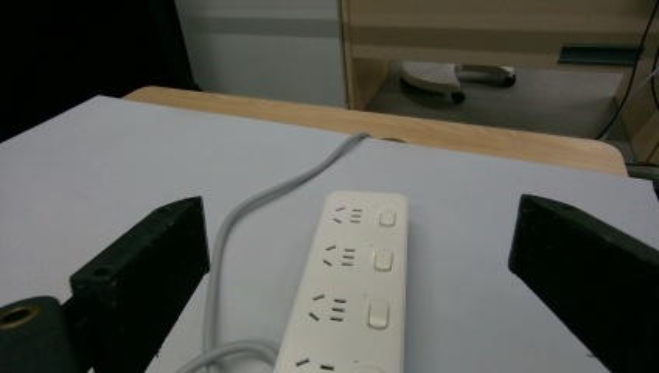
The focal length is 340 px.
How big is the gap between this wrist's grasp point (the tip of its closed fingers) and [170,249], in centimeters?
5.8

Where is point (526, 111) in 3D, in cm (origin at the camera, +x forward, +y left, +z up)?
(157.3, -92.3, 35.1)

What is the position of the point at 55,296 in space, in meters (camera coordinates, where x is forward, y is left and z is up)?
(0.274, 0.224, -0.090)

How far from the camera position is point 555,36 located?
1110 mm

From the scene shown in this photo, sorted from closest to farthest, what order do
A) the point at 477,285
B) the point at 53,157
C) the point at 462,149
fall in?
the point at 477,285 < the point at 462,149 < the point at 53,157

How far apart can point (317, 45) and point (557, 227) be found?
149.2 centimetres

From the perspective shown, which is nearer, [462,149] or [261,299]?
[261,299]

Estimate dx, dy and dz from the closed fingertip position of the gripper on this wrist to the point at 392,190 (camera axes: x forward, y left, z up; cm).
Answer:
(22.2, -5.4, 0.2)

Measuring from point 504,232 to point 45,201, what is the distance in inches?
18.84

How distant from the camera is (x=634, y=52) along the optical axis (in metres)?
1.041

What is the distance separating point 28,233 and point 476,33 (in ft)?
4.380

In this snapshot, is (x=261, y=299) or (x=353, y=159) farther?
(x=353, y=159)

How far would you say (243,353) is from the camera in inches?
8.77

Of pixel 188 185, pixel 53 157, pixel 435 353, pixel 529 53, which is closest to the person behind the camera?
pixel 435 353

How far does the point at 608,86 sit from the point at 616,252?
217.3 centimetres

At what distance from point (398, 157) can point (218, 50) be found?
150.9cm

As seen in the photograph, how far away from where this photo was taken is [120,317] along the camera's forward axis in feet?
0.200

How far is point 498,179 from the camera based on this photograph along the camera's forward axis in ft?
1.079

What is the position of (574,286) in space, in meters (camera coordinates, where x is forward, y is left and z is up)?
(0.075, -0.055, -0.022)

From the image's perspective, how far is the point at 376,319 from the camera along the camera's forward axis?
0.202 m

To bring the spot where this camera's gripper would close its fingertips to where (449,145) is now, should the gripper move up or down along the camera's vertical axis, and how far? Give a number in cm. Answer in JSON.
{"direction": "up", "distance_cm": 5.7}

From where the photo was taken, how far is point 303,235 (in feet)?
0.984

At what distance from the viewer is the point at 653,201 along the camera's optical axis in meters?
0.288

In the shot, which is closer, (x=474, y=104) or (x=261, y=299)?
(x=261, y=299)

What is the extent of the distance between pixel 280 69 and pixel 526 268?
1.596m

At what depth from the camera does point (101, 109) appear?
56.8 cm

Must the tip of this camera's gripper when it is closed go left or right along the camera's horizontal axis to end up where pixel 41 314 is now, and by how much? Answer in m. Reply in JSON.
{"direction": "left", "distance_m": 0.056}
